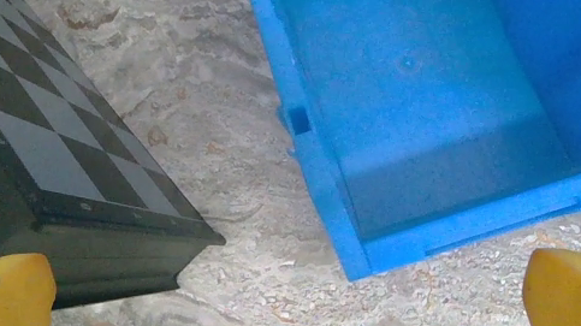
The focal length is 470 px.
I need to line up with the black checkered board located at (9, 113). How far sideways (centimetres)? left by 10.3
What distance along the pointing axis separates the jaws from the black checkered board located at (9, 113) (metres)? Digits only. 0.085
